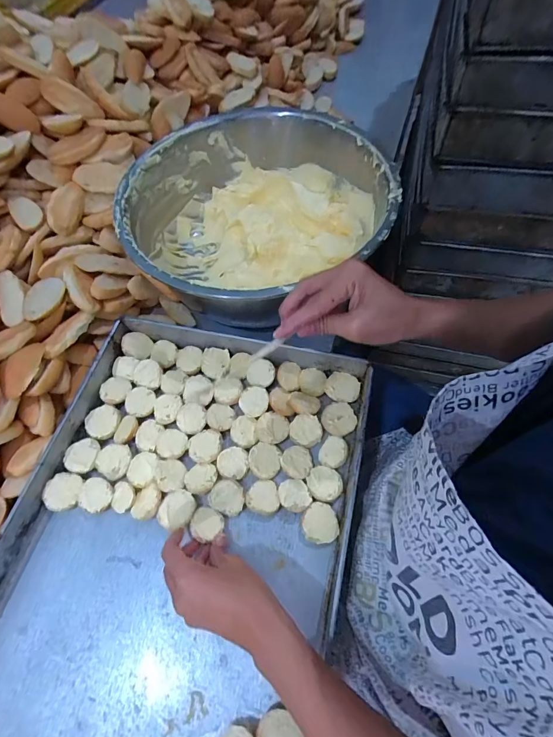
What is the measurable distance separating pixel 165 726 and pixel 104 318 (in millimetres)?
481

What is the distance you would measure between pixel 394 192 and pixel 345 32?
915 millimetres

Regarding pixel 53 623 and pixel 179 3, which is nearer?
pixel 53 623

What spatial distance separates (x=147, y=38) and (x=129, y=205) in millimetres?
385

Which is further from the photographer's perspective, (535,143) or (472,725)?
(535,143)

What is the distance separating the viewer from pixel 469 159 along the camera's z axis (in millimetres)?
439

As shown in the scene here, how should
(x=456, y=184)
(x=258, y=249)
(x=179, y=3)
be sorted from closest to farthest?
(x=456, y=184)
(x=258, y=249)
(x=179, y=3)

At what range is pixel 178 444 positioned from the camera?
1.474 ft

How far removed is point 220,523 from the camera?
1.343ft

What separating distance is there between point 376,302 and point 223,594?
0.291 metres

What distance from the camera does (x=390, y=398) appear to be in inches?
19.82

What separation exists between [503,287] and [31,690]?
32.57 inches

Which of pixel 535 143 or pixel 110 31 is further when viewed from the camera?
pixel 110 31

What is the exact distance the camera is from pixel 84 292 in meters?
0.491

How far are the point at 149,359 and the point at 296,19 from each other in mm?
910

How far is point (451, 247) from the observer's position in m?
0.566

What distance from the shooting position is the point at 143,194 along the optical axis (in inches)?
21.58

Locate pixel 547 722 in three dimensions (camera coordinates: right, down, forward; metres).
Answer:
(0.115, 0.151, 0.152)

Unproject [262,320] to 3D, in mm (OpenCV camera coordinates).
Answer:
(-21, -68, 515)

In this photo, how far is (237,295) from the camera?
1.343 feet

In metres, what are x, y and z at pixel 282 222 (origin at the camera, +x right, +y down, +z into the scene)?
(0.009, -0.253, 0.624)

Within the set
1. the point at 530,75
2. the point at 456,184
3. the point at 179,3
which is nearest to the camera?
the point at 530,75

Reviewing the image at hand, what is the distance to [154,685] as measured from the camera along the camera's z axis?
1.158 feet
